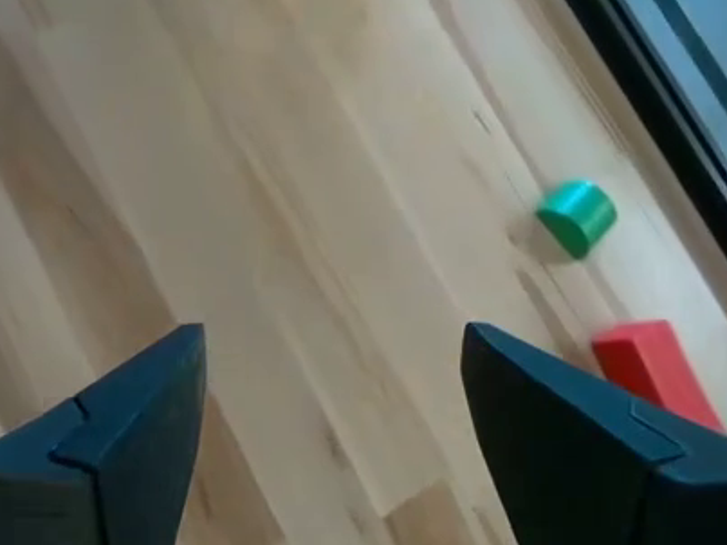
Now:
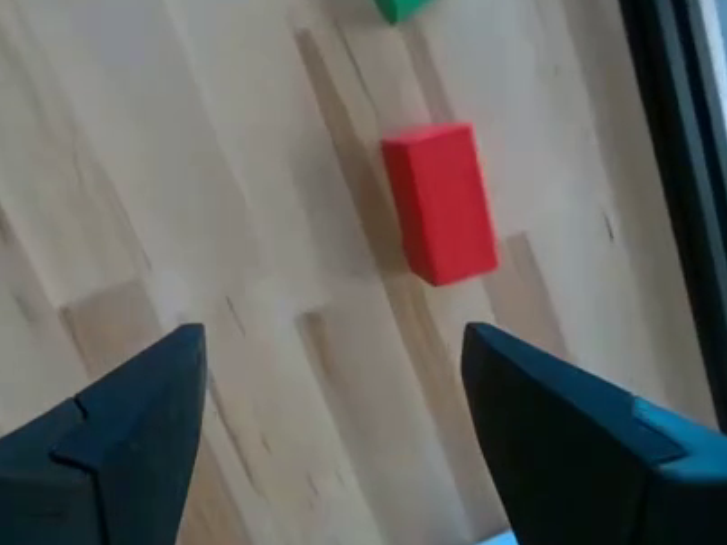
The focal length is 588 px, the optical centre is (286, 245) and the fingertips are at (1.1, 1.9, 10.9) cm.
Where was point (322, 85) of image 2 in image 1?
[541, 306]
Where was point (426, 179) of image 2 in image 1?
[651, 363]
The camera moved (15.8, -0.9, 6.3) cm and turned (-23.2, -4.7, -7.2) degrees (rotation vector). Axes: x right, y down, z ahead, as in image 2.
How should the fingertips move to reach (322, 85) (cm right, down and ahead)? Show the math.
Match in image 1: (541, 306)
Lens distortion: small
With the camera's turn undone = (541, 306) rotated by (23.2, 4.7, 7.2) degrees = (615, 98)
Parallax in x = 615 - 322 = 293 px
Pixels from centre = 615 - 286 = 329 px
Depth = (focal length * move right - pixels from centre * move ahead) / parallax = (588 * 15.8 - 329 * 6.3) / 293 = (9290.4 - 2072.7) / 293 = 7217.7 / 293 = 24.6 cm
Right of the camera = (x - centre x) * depth / focal length = (322 - 286) * 24.6 / 588 = 1.5 cm
Down from the camera = (y - centre y) * depth / focal length = (85 - 245) * 24.6 / 588 = -6.7 cm
From the fingertips = (right, down, depth) - fingertips = (1.5, -6.7, 24.6) - (1.1, 1.9, 10.9) = (0.4, -8.6, 13.7) cm
Between the fingers? no
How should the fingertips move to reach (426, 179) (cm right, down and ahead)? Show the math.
Match in image 1: (651, 363)
Lens distortion: small
With the camera's turn undone = (651, 363) rotated by (23.2, 4.7, 7.2) degrees = (712, 172)
Parallax in x = 712 - 426 = 286 px
Pixels from centre = 712 - 286 = 426 px
Depth = (focal length * move right - pixels from centre * move ahead) / parallax = (588 * 15.8 - 426 * 6.3) / 286 = (9290.4 - 2683.8) / 286 = 6606.6 / 286 = 23.1 cm
Right of the camera = (x - centre x) * depth / focal length = (426 - 286) * 23.1 / 588 = 5.5 cm
Down from the camera = (y - centre y) * depth / focal length = (179 - 245) * 23.1 / 588 = -2.6 cm
From the fingertips = (right, down, depth) - fingertips = (5.5, -2.6, 23.1) - (1.1, 1.9, 10.9) = (4.4, -4.5, 12.2) cm
Between the fingers? no
